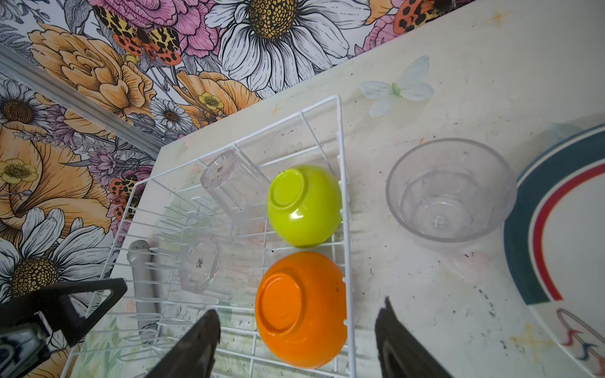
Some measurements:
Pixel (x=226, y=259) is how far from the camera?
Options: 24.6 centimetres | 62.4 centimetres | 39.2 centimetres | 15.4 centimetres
24.6 centimetres
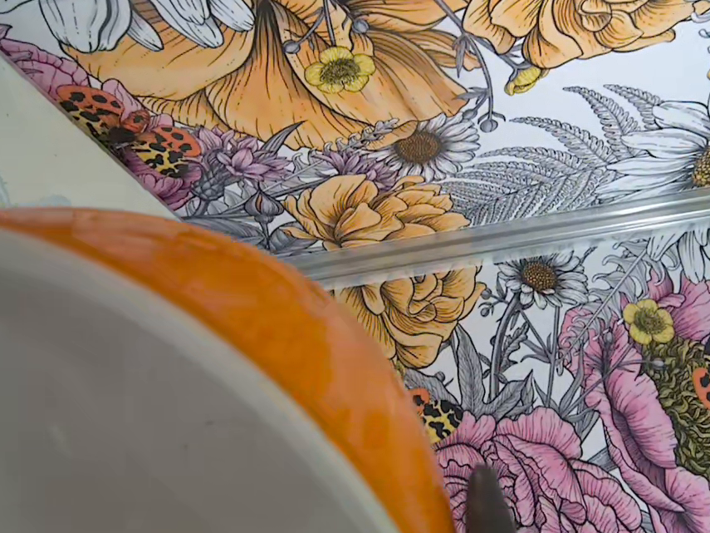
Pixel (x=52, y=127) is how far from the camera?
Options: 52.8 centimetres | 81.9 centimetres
52.8 centimetres
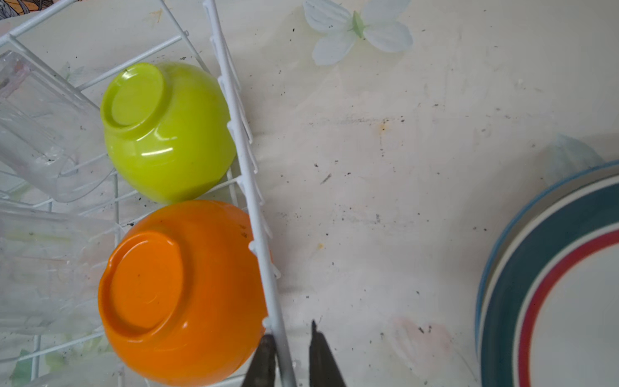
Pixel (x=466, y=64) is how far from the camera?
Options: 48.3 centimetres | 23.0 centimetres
23.0 centimetres
